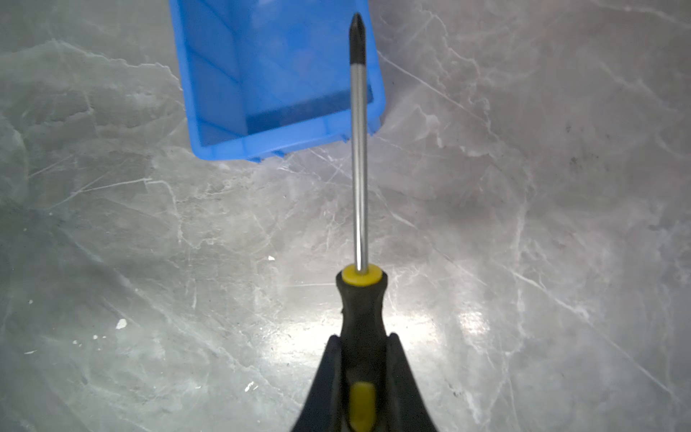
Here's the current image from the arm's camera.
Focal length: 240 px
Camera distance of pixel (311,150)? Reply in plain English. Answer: 0.209 m or so.
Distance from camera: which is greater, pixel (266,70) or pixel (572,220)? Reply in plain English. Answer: That's pixel (266,70).
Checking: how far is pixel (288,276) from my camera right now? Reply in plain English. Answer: 0.214 m, roughly.
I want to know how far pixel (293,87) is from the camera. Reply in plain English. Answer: It's about 0.210 m away.
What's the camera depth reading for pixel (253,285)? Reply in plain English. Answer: Roughly 0.220 m.
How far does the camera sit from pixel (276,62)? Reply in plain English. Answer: I'd estimate 0.212 m.
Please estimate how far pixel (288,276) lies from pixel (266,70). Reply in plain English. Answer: It's about 0.171 m.
